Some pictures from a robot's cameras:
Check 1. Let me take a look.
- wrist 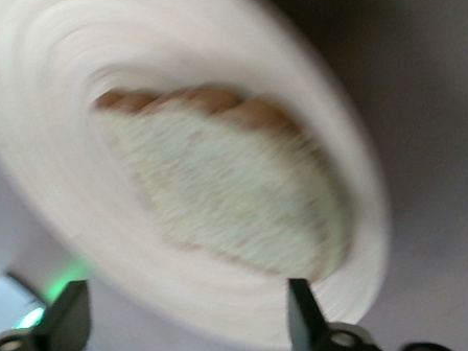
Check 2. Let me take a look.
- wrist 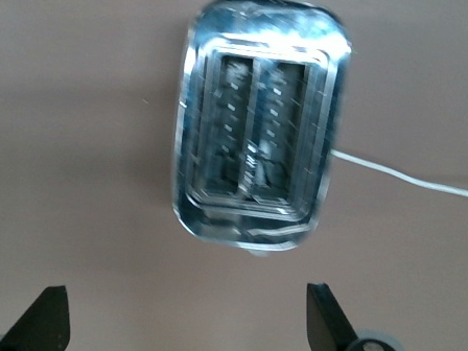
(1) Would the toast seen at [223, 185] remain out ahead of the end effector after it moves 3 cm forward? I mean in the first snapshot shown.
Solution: Yes.
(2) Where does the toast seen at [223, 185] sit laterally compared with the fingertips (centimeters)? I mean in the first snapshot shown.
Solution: 1.6 right
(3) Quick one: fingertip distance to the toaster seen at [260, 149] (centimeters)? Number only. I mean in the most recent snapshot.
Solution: 25.0
